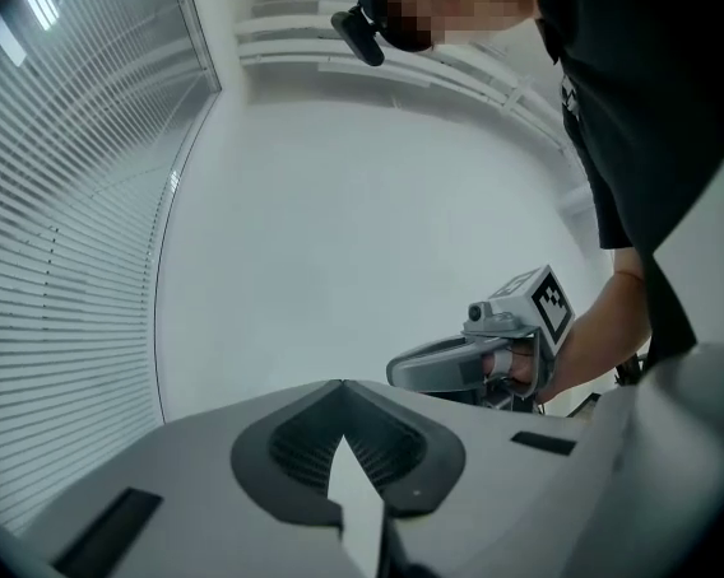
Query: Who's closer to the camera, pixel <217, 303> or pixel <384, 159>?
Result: pixel <217, 303>
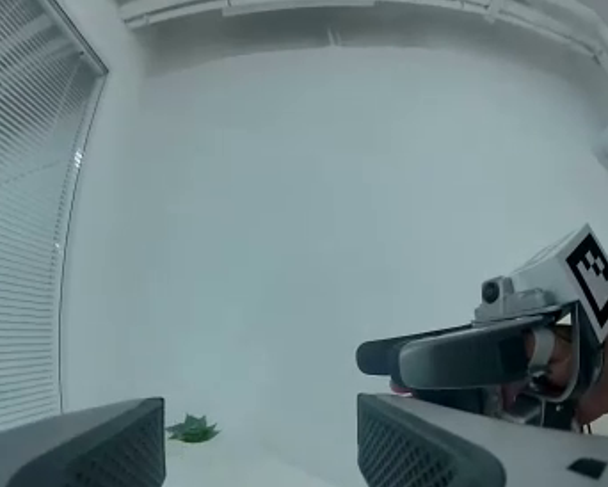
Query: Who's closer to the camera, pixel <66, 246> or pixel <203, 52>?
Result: pixel <66, 246>
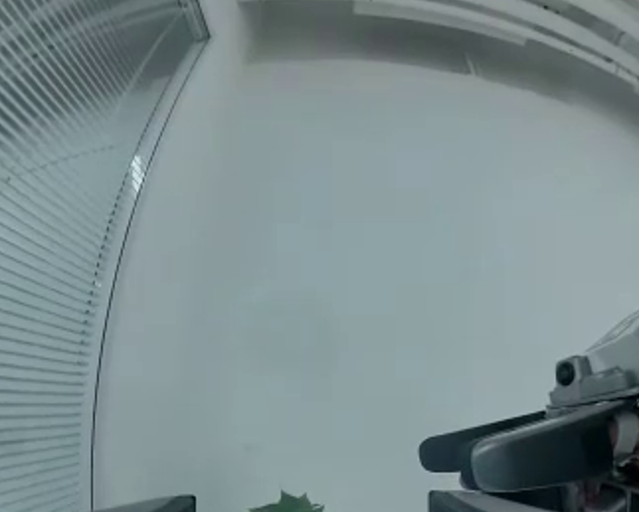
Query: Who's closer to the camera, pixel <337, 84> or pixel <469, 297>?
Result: pixel <469, 297>
